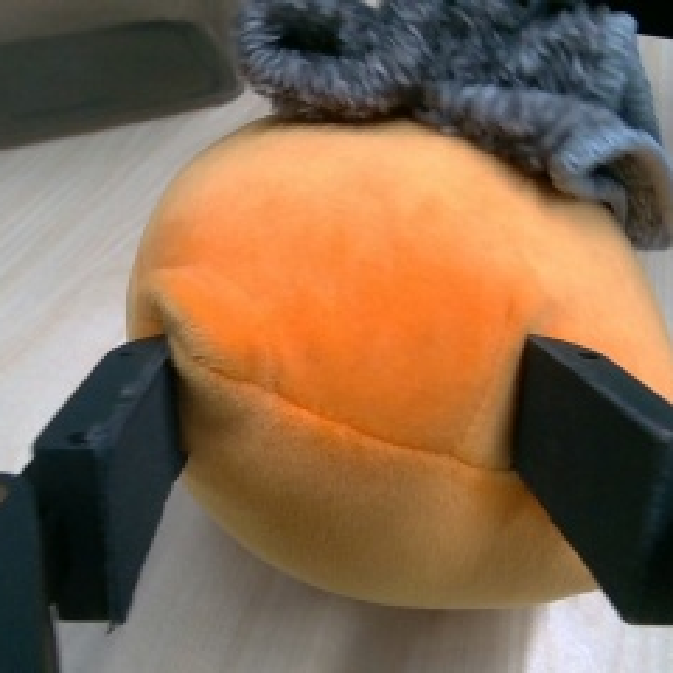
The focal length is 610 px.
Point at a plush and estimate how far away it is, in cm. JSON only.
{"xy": [363, 250], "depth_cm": 9.1}
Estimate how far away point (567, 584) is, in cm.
9.8
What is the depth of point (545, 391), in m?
0.086
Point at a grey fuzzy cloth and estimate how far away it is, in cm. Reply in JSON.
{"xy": [514, 74], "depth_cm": 10.0}
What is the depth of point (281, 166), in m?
0.098
